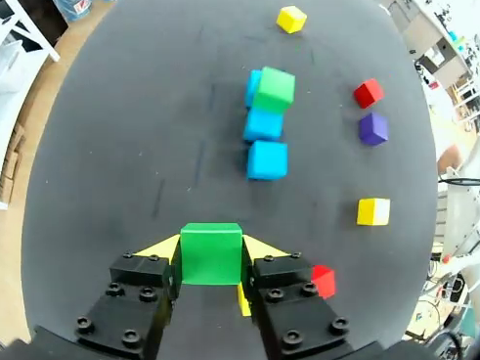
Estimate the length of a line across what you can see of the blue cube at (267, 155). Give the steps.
Physical size ≈ 3.4 cm
Edges: (267, 142), (267, 179)
Size in pixels = 179 - 142 = 37 px
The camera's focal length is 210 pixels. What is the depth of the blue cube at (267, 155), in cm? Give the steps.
Distance from the camera = focal length · physical size / size in pixels = 210 · 3.4 / 37 = 19.3 cm
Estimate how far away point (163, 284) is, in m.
0.064
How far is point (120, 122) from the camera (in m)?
0.212
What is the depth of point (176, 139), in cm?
21.0
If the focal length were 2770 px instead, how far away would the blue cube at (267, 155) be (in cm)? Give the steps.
Distance from the camera = focal length · physical size / size in pixels = 2770 · 3.4 / 37 = 254.5 cm
